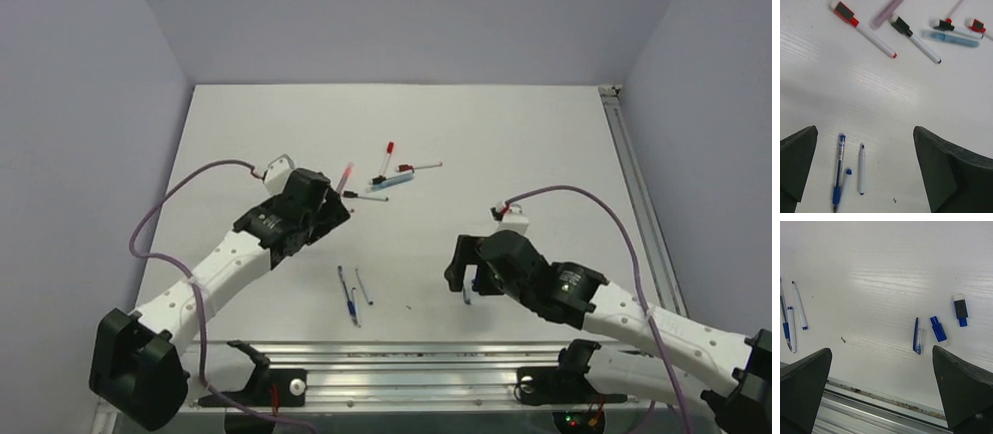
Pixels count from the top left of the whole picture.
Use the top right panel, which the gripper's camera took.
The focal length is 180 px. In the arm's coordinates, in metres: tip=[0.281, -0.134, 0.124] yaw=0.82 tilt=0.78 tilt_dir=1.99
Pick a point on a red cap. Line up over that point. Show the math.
Red cap: at (844, 11)
Going straight down, the gripper lands at: (838, 108)
Error right in the image ~ 0.009 m
Error up in the image ~ 0.124 m
Image right, in the arm's axes = (cos(yaw), sin(yaw)) = (cos(0.82), sin(0.82)) = (0.682, 0.731)
Image up, in the arm's axes = (-sin(yaw), cos(yaw)) = (-0.731, 0.682)
Move = error right * image right + error up * image up = 0.009 * (0.682, 0.731) + 0.124 * (-0.731, 0.682) = (-0.085, 0.091) m
New position = tip + move = (0.281, -0.134) + (-0.085, 0.091) = (0.196, -0.043) m
Length of the move = sqrt((-0.085)**2 + 0.091**2) = 0.125 m
Lined up already (within 0.02 m)? 0.125 >= 0.02, so no
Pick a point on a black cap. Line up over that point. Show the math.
Black cap: at (900, 25)
Going straight down, the gripper lands at: (838, 108)
Error right in the image ~ 0.089 m
Error up in the image ~ 0.116 m
Image right, in the arm's axes = (cos(yaw), sin(yaw)) = (cos(0.82), sin(0.82)) = (0.682, 0.731)
Image up, in the arm's axes = (-sin(yaw), cos(yaw)) = (-0.731, 0.682)
Move = error right * image right + error up * image up = 0.089 * (0.682, 0.731) + 0.116 * (-0.731, 0.682) = (-0.024, 0.144) m
New position = tip + move = (0.281, -0.134) + (-0.024, 0.144) = (0.257, 0.010) m
Length of the move = sqrt((-0.024)**2 + 0.144**2) = 0.146 m
Lined up already (within 0.02 m)? 0.146 >= 0.02, so no
